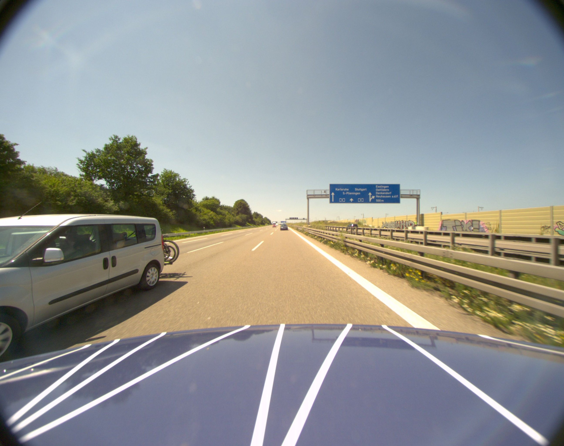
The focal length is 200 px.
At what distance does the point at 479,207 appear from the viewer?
60.6 metres

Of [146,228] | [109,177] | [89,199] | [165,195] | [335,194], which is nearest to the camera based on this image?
[146,228]

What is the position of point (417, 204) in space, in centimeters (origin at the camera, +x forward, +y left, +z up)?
(4043, -2747, 431)

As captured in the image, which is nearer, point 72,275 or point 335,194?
point 72,275

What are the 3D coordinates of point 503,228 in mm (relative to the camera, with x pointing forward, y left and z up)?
(25393, -28247, -437)

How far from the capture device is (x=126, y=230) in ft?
13.9

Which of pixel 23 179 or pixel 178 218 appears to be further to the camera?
pixel 178 218

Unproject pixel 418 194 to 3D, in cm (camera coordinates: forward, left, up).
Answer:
(4021, -2759, 631)

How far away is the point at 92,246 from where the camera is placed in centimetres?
391

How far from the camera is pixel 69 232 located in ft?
10.7

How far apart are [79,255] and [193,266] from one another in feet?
15.7

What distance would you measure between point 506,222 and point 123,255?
37871mm

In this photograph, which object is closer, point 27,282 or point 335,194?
point 27,282

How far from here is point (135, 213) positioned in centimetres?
2641

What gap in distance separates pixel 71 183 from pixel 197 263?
19.5m

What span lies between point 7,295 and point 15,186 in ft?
66.7

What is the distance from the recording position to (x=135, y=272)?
4.37 meters

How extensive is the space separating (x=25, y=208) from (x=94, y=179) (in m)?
12.6

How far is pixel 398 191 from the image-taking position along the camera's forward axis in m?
39.8

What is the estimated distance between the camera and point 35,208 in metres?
15.5

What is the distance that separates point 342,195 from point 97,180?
1530 inches

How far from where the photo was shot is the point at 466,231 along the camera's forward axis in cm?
3068

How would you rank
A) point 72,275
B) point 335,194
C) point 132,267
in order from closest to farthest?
point 72,275 < point 132,267 < point 335,194
